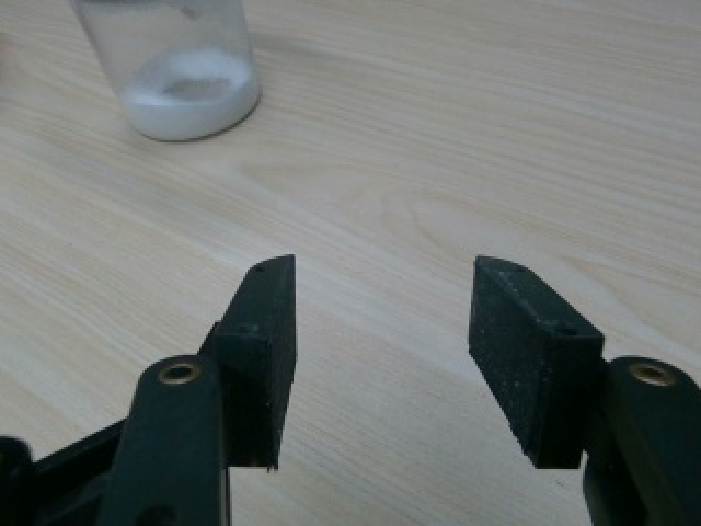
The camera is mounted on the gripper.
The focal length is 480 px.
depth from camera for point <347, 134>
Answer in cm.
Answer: Roughly 25.5 cm from the viewpoint.
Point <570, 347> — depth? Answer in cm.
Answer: 7.0 cm from the camera.
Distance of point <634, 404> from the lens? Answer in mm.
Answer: I'd say 62 mm.
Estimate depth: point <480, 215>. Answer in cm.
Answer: I'd estimate 21.3 cm.
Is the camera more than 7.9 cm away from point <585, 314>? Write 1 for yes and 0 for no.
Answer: 1
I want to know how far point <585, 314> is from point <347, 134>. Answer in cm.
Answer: My estimate is 14.7 cm.
